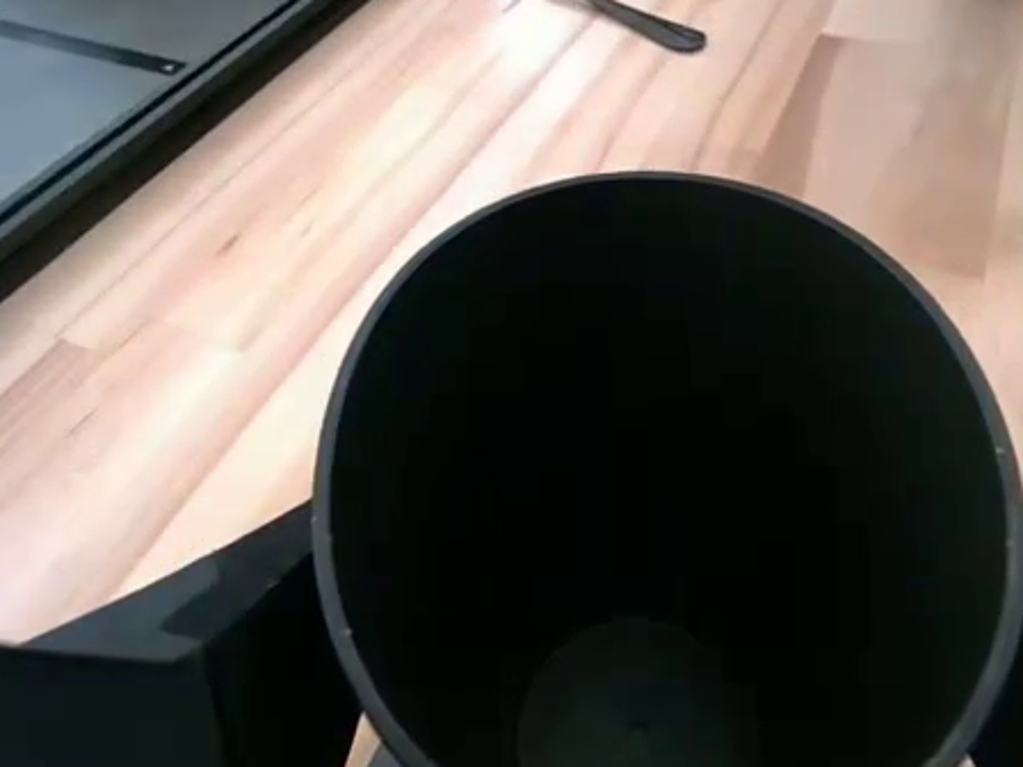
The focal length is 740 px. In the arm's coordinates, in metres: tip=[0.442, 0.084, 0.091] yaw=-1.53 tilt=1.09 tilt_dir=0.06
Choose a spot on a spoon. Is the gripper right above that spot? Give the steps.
Spoon: at (658, 30)
Spot straight below the gripper: (642, 681)
Gap right in the image ≈ 0.028 m
Gap up in the image ≈ 0.333 m
Image right, in the arm's axes = (cos(yaw), sin(yaw)) = (cos(-1.53), sin(-1.53)) = (0.041, -0.999)
Image up, in the arm's axes = (-sin(yaw), cos(yaw)) = (0.999, 0.041)
Move = gap right × image right + gap up × image up = 0.028 × (0.041, -0.999) + 0.333 × (0.999, 0.041) = (0.334, -0.014) m
Goal = tip + move = (0.442, 0.084) + (0.334, -0.014) = (0.776, 0.070) m
Distance to move = √(0.334² + (-0.014)²) = 0.334 m
Lined up (within 0.02 m)? 0.334 ≥ 0.02, so no
